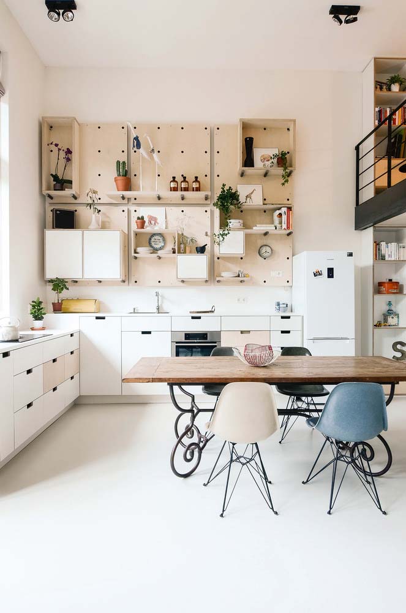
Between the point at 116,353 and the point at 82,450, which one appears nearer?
the point at 82,450

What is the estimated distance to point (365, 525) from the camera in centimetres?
204

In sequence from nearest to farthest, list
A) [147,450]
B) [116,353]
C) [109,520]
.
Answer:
[109,520], [147,450], [116,353]

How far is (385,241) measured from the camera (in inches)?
193

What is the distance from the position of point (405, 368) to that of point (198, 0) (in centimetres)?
390

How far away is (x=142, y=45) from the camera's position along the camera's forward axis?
4375 millimetres

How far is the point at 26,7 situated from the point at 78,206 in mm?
2024

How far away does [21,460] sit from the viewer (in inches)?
116

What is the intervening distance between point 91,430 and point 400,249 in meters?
4.15

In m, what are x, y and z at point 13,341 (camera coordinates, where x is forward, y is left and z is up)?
(3.05, 1.55, -0.29)

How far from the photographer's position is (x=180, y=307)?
488cm

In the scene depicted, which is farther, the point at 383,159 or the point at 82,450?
the point at 383,159

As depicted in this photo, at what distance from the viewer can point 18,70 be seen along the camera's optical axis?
13.3 ft

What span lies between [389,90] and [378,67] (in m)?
0.35

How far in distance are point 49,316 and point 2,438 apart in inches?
76.2

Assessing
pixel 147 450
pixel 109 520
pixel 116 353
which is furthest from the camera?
pixel 116 353

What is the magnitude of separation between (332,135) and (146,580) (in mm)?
5166

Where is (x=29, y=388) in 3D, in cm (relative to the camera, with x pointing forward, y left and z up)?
(307, 142, -67)

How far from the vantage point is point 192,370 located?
8.32 ft

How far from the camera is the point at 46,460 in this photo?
292 cm

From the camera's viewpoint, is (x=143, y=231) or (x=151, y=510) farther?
(x=143, y=231)

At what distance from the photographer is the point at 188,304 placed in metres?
4.89

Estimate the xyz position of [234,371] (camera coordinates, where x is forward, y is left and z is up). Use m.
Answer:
(2.51, -0.21, -0.44)
